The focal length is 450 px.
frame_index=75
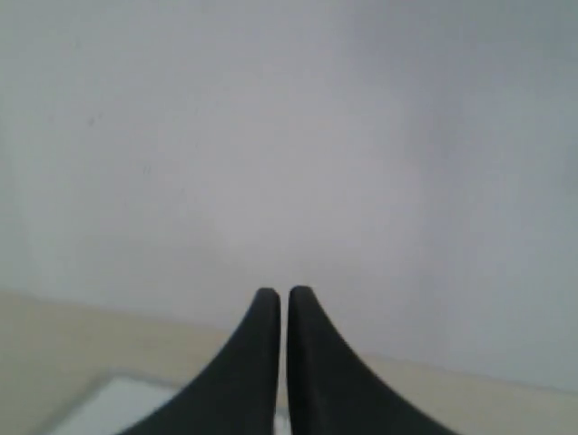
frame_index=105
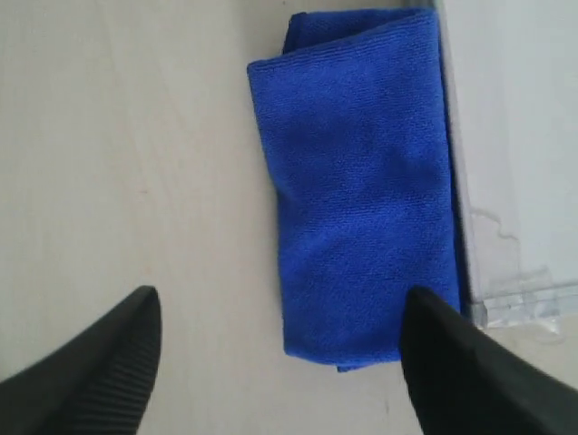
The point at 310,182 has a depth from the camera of 0.202 m.
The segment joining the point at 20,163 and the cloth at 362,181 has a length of 0.169 m.
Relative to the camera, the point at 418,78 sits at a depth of 0.187 m.
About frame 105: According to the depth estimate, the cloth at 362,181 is 0.198 m from the camera.
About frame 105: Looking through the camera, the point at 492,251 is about 0.236 m away.
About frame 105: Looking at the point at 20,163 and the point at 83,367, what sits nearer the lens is the point at 83,367.
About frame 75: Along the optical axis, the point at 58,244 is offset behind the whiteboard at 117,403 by 0.228 m.
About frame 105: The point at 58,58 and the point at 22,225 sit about 0.086 m from each other.
